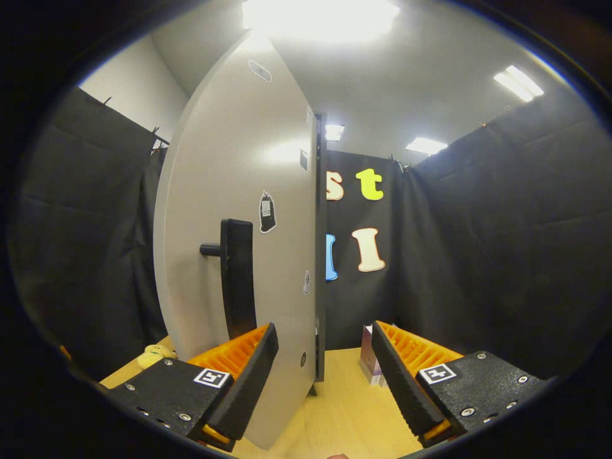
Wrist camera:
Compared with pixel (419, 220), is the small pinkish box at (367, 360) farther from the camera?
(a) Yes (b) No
(b)
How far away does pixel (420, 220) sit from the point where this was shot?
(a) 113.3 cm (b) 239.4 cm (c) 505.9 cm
(a)
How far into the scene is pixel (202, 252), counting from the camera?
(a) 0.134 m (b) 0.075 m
(a)
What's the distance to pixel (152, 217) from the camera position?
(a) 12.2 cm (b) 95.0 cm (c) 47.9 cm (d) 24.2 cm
(b)
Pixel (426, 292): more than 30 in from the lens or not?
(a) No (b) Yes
(b)
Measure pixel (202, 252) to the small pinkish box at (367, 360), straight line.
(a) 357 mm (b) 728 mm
(b)
